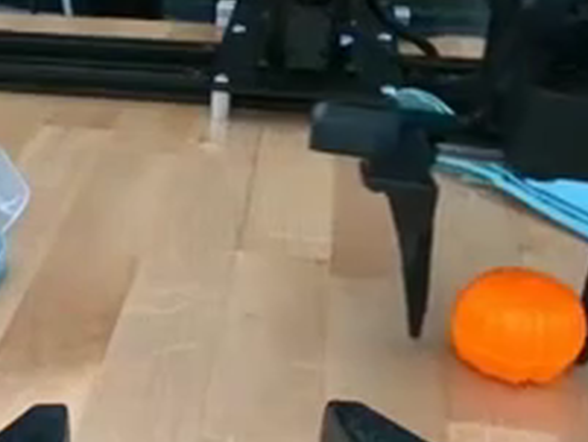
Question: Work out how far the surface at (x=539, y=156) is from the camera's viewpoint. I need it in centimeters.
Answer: Seen from the camera, the surface at (x=539, y=156) lies at a depth of 34.3 cm.

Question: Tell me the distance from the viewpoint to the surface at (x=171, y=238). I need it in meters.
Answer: The estimated depth of the surface at (x=171, y=238) from the camera is 0.490 m.

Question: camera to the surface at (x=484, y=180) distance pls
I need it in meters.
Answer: The surface at (x=484, y=180) has a depth from the camera of 0.577 m.

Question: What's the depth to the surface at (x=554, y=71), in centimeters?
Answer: The distance between the lens and the surface at (x=554, y=71) is 34.5 cm.

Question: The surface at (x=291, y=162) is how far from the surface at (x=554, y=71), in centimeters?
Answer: The surface at (x=554, y=71) and the surface at (x=291, y=162) are 25.2 cm apart.

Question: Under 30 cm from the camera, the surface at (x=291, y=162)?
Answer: No.

